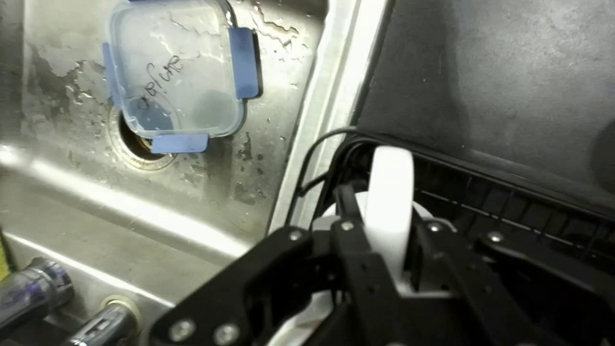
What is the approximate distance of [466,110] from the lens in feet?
0.88

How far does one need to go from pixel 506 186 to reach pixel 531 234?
0.129 ft

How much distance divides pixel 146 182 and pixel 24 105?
21.6cm

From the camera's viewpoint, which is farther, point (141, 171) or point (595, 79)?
point (141, 171)

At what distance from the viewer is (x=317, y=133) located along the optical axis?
0.29 meters

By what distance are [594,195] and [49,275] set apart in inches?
20.64

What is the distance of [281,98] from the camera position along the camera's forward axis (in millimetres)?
431

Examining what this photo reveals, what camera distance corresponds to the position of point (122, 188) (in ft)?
1.72

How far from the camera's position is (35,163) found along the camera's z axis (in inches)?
21.29

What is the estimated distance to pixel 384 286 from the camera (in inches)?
3.50

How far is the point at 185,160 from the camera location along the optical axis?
49.1cm

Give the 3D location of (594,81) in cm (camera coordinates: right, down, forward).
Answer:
(19.9, -6.4, 24.5)

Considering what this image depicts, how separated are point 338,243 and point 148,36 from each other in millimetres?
435

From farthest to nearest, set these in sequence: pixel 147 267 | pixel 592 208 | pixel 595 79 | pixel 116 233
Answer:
pixel 116 233, pixel 147 267, pixel 595 79, pixel 592 208

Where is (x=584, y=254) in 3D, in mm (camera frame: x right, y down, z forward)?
(181, 54, 232)

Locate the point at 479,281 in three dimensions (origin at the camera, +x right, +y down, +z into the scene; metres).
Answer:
(0.044, 0.028, 0.091)

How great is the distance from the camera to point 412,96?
0.28m

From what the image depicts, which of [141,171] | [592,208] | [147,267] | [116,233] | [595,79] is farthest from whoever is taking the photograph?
[141,171]

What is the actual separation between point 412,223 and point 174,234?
0.44 metres

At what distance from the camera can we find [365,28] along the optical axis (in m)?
0.26

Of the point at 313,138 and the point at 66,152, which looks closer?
the point at 313,138

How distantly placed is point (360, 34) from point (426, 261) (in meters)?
0.20

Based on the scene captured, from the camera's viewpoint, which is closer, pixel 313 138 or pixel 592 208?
pixel 592 208
